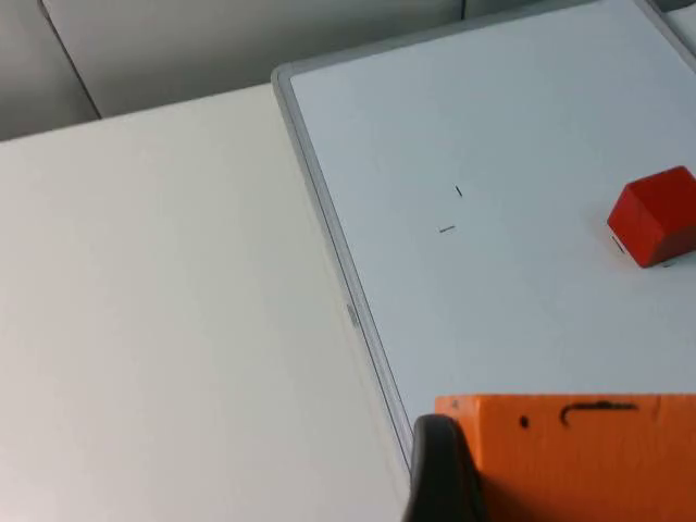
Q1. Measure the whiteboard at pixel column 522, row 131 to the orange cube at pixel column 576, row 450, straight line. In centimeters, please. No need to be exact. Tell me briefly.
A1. Roughly 54 cm in a straight line.

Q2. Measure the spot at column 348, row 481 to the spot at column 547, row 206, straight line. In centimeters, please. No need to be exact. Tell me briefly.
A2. Roughly 28 cm in a straight line.

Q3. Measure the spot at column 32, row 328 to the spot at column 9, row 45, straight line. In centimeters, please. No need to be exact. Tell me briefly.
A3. Roughly 28 cm in a straight line.

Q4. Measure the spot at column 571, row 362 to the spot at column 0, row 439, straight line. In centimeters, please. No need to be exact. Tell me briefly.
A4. Roughly 41 cm in a straight line.

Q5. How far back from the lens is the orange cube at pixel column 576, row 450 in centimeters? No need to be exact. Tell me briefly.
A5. Maybe 10 cm.

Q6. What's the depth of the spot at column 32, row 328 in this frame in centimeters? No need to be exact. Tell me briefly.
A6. 53 cm from the camera.

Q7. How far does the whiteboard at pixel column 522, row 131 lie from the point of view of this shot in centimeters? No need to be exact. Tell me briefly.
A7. Maybe 61 cm.

